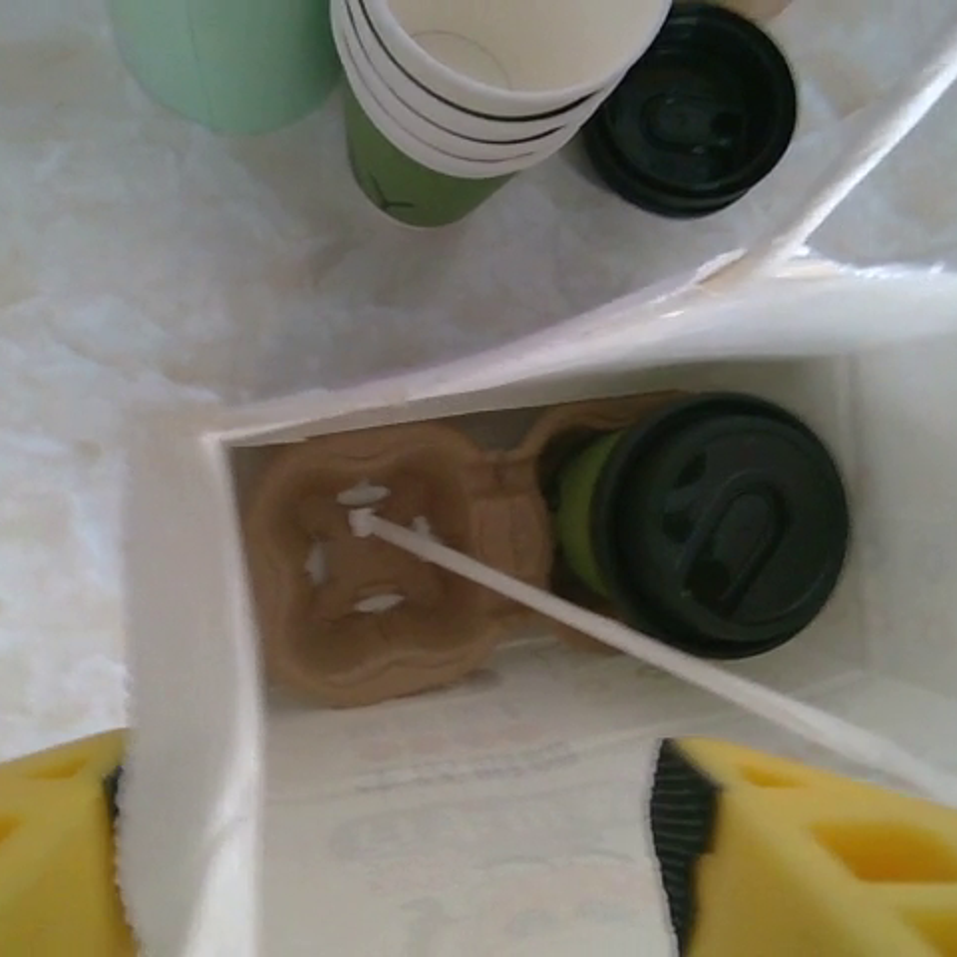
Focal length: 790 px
If this photo were mirrored horizontally, on which side of the gripper would the black lid @ (690,110) appear, left or right?

left

Which direction, left or right as seen by the camera, moves the black lid @ (690,110) horizontally farther from the pale green cup @ (222,60)?

right

